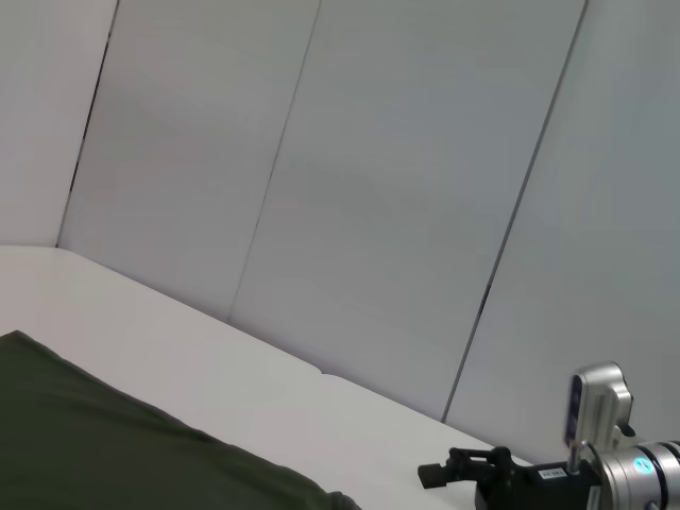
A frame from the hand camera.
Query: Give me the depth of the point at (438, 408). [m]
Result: 0.899 m
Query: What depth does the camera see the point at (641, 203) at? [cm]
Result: 79.0 cm
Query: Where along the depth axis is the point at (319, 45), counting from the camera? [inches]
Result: 37.3 in
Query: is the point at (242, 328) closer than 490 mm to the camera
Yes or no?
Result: no
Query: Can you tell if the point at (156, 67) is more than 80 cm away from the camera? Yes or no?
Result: yes
